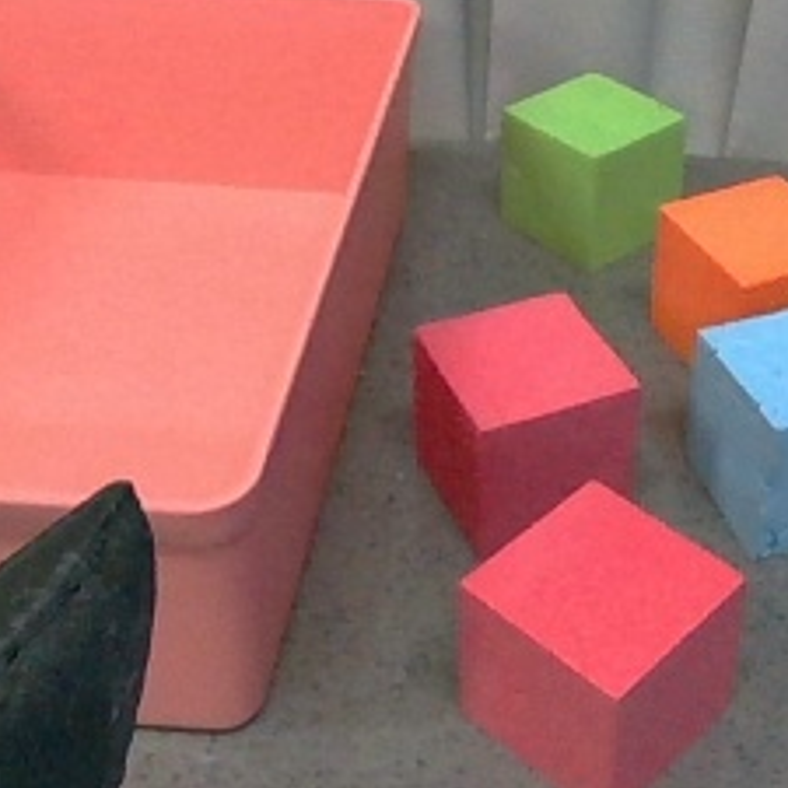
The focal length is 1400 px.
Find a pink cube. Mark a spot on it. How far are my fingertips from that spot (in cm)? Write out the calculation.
Where the fingertips would meet: at (738, 537), depth: about 10.2 cm
Pink cube: at (604, 621), depth: about 38.5 cm
Forward = object depth - fingertip depth = 38.5 - 10.2 = 28.3 cm
Right of the fingertips: about -0.8 cm
Down from the fingertips: about 7.5 cm
Distance = sqrt(forward^2 + right^2 + down^2) = sqrt(28.3^2 + (-0.8)^2 + 7.5^2) = 29.3 cm
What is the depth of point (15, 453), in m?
0.511
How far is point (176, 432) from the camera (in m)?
0.527
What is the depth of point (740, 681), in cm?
44.4
